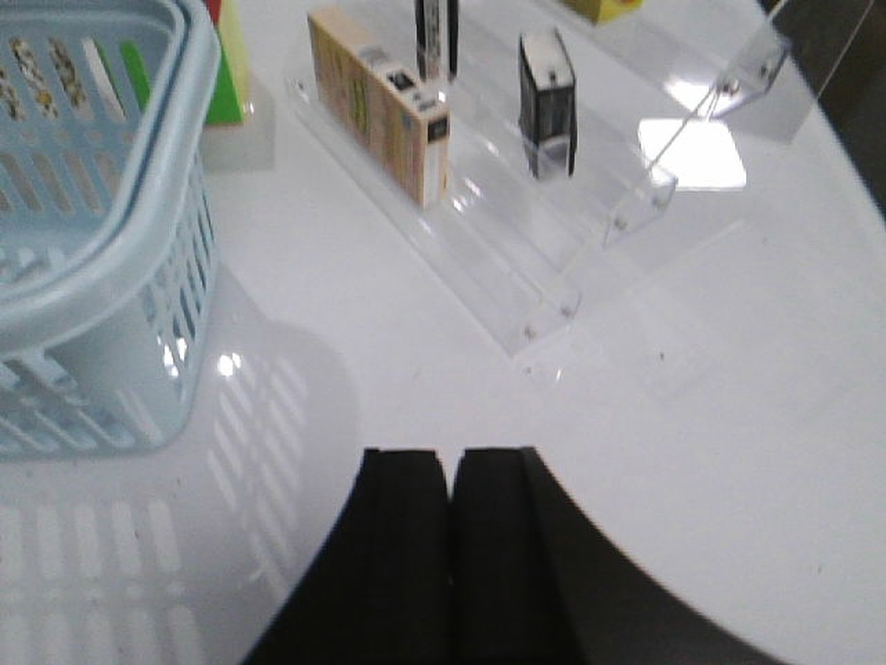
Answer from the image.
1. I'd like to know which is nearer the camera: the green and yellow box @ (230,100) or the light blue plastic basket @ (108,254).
The light blue plastic basket.
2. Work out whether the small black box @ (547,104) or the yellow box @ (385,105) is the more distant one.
The yellow box.
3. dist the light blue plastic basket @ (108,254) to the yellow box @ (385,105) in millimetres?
~273 mm.
